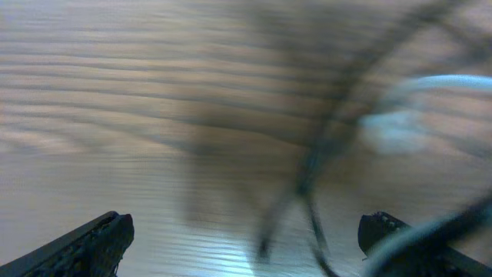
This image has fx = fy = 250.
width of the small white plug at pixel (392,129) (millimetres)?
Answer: 26 millimetres
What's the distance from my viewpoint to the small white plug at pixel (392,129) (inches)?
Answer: 6.2 inches
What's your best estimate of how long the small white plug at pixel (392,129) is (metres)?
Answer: 0.038 metres
